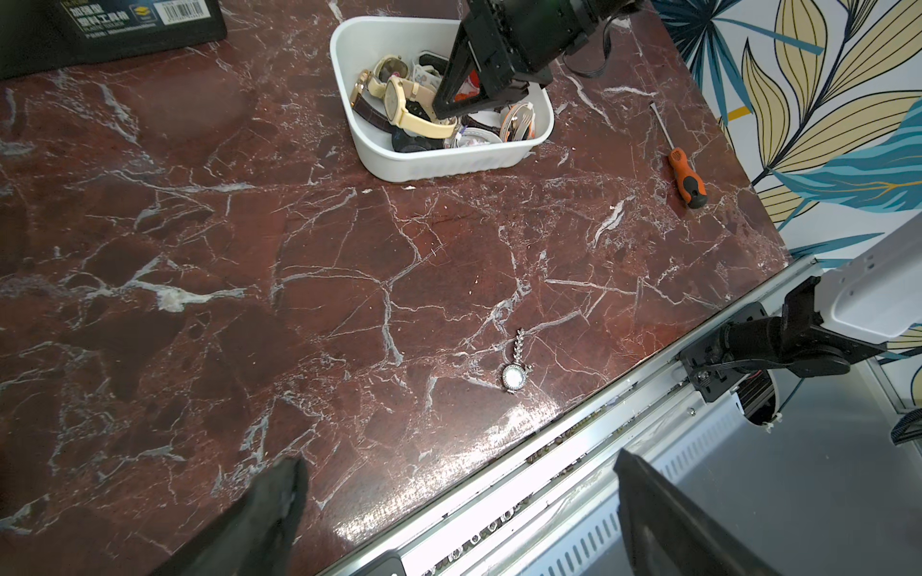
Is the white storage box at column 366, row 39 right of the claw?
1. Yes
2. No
2

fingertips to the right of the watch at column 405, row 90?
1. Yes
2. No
1

